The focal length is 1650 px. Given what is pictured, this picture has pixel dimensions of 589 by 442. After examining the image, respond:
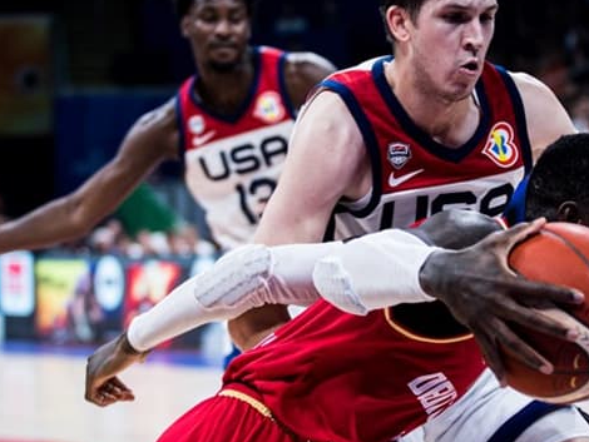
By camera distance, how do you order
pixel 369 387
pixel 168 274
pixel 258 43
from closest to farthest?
1. pixel 369 387
2. pixel 168 274
3. pixel 258 43

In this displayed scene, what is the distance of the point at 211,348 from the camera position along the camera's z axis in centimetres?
1707

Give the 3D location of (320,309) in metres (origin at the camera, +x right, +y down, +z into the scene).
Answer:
(0.05, 0.17, 3.23)

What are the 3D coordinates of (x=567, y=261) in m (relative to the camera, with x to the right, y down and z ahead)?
(0.43, 0.06, 2.60)

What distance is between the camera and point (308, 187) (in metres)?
3.44

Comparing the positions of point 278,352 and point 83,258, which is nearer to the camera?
point 278,352

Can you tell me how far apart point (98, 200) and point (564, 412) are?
2404 millimetres

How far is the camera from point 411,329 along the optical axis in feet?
9.90

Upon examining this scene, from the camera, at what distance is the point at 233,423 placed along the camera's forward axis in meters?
3.20

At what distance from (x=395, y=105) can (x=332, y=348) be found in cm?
62

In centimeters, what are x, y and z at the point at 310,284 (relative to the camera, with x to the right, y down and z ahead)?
(3, 12, 302)

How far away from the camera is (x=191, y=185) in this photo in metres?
6.25

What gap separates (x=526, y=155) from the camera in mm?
3636

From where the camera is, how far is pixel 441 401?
10.6 ft

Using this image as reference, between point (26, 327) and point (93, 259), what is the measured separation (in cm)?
193

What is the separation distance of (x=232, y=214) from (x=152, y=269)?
10594mm

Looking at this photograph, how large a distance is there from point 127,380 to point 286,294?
39.4 feet

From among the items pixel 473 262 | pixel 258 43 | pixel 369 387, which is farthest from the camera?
pixel 258 43

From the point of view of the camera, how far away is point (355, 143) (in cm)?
348

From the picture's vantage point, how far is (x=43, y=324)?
61.7ft

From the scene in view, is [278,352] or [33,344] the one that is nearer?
[278,352]

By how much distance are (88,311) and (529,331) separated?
15.5m

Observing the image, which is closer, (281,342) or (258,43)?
(281,342)
